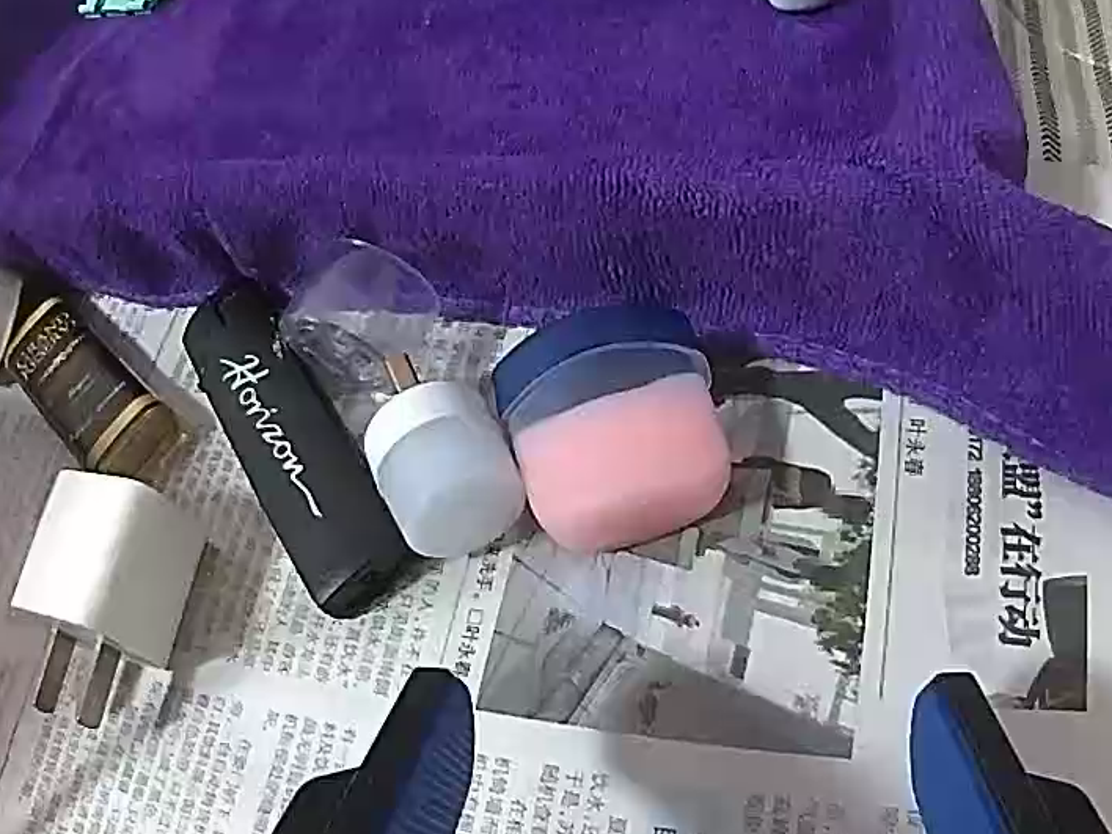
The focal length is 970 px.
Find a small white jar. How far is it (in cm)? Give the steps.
Location: (442, 464)
Edges: (405, 390), (484, 548)
Size in the image = √((484 − 405)² + (548 − 390)²) = 177 px
Physical size ≈ 2.9 cm
Depth = focal length × physical size ÷ size in the image = 970 × 2.9 ÷ 177 = 15.9 cm
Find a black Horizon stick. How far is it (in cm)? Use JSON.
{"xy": [305, 464], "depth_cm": 16.3}
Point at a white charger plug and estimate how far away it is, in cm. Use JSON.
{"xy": [104, 577], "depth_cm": 14.3}
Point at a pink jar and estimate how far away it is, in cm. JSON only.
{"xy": [619, 431], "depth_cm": 15.2}
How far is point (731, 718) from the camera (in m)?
0.145
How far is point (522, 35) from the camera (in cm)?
22.6
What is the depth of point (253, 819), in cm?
14.3
